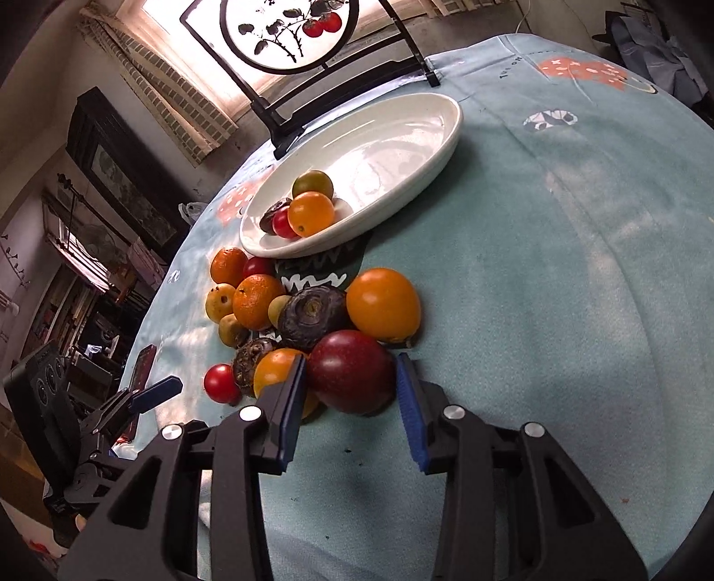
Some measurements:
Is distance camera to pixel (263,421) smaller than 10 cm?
Yep
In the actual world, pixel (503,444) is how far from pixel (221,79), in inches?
59.3
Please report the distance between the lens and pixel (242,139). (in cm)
117.2
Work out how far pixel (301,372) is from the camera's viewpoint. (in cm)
10.8
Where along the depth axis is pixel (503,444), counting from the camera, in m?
0.065
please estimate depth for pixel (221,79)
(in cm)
90.1
